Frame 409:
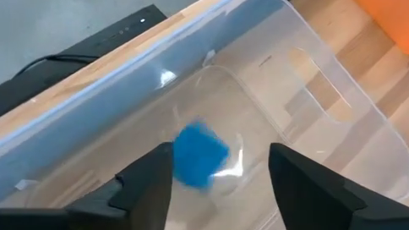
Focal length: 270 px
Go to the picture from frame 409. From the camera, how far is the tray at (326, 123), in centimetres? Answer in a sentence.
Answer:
The tray at (326, 123) lies at roughly 22.9 centimetres from the camera.
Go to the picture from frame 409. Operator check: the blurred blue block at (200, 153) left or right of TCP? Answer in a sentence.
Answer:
To grasp the blurred blue block at (200, 153), the jaws have to slide left.
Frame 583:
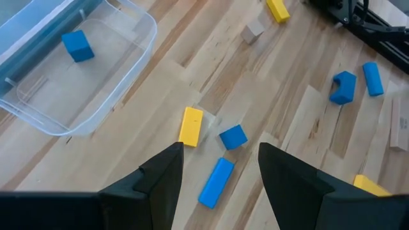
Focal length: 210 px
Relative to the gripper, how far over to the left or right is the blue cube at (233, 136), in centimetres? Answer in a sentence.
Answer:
The lateral move that lines the hand up with the blue cube at (233, 136) is 3.3 centimetres right.
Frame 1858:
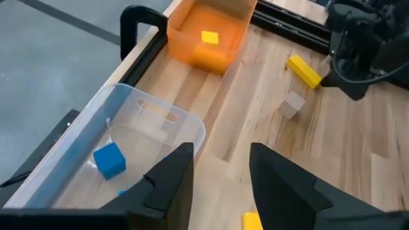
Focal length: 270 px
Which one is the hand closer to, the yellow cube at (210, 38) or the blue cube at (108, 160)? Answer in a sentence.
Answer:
Considering the yellow cube at (210, 38) and the blue cube at (108, 160), the one nearest the gripper tips turns out to be the blue cube.
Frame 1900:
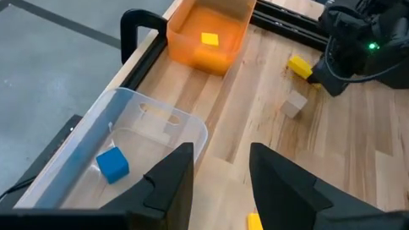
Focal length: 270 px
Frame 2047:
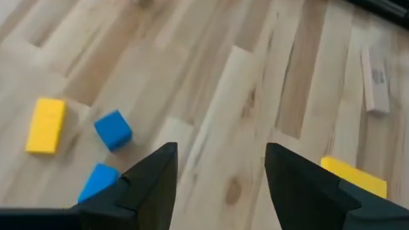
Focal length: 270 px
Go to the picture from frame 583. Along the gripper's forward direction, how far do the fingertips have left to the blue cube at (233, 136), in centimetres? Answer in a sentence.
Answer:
Along the tool axis, the blue cube at (233, 136) sits beyond the tool tip by 20.2 centimetres.
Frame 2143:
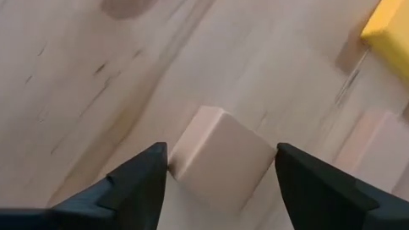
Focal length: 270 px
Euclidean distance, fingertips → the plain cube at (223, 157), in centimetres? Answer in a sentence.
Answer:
The gap between the jaw tips and the plain cube at (223, 157) is about 0.8 centimetres.
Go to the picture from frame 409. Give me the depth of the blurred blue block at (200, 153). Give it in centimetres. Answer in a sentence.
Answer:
The camera sees the blurred blue block at (200, 153) at a depth of 15.4 centimetres.
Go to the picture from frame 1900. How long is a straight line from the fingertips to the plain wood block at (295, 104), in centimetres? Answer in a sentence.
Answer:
The distance separating the plain wood block at (295, 104) from the fingertips is 36.7 centimetres.
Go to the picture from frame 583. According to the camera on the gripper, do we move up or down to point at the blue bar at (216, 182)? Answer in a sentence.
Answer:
From the wrist cam's viewpoint, getting the tool on the blue bar at (216, 182) means going down.
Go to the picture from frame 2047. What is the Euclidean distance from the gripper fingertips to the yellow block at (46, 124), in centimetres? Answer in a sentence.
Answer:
The Euclidean distance from the gripper fingertips to the yellow block at (46, 124) is 25.6 centimetres.
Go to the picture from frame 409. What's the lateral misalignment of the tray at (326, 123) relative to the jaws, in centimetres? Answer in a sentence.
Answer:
The off-center distance of the tray at (326, 123) from the gripper centerline is 9.5 centimetres right.
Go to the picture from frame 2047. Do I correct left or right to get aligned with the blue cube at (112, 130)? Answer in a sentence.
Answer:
Relative to the end effector, the blue cube at (112, 130) falls on the left.
